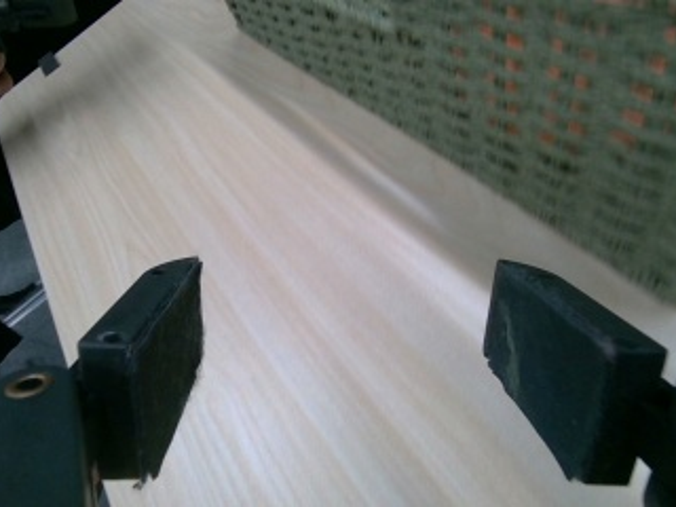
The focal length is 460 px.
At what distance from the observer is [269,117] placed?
0.33 m

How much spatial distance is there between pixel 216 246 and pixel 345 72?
0.440 feet

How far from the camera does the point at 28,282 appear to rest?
1.38m

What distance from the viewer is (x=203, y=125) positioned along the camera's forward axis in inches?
13.74

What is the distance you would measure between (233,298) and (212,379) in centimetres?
4.6

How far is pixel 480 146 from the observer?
0.22 metres

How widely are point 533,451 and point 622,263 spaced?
83 mm

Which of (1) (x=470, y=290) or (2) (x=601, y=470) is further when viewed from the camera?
(1) (x=470, y=290)

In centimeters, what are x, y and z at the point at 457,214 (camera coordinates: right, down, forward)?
(6.0, -2.0, 24.1)

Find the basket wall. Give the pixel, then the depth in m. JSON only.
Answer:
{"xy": [529, 106], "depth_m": 0.177}

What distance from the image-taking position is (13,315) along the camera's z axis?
4.357ft

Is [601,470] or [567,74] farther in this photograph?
[567,74]

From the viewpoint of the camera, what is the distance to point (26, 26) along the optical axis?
33.6 centimetres

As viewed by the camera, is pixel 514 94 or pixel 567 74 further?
pixel 514 94

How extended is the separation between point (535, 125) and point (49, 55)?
553mm

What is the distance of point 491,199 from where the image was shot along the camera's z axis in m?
0.24

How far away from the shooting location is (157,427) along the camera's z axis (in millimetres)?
73

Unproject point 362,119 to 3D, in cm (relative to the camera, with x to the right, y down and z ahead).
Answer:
(1.5, -8.6, 29.5)
